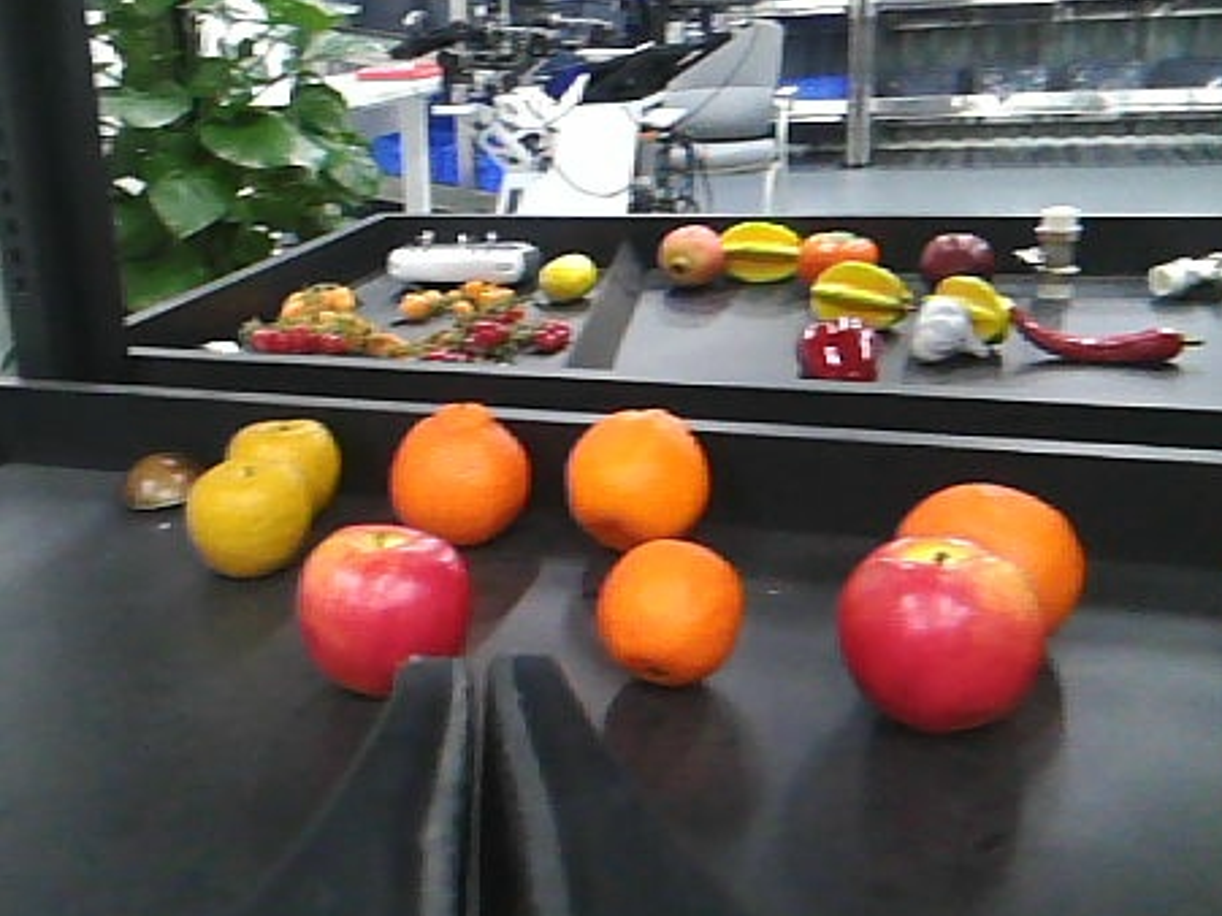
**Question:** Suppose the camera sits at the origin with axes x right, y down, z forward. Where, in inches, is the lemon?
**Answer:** [-5.5, 2.1, 34.1]

